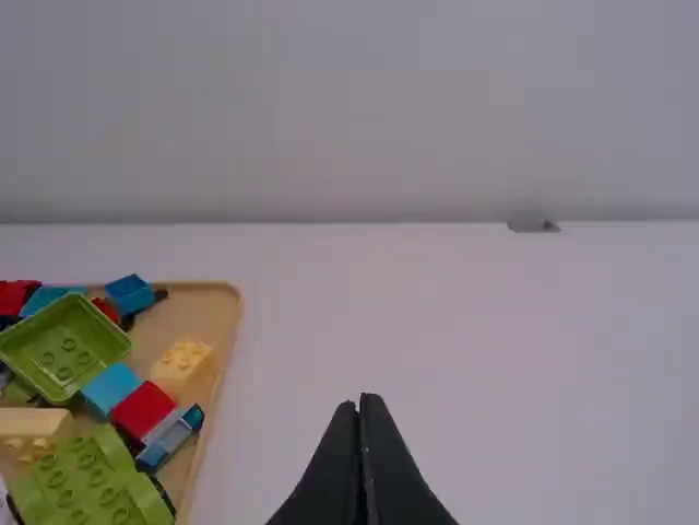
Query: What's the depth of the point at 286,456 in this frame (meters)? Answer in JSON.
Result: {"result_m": 0.286}
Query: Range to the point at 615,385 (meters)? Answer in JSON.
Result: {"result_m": 0.340}
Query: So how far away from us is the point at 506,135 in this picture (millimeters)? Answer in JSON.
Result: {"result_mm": 542}
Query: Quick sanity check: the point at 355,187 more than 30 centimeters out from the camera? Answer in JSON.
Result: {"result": true}
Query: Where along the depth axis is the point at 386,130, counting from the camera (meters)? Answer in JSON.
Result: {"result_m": 0.531}
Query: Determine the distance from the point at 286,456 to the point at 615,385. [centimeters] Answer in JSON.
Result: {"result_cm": 26.3}
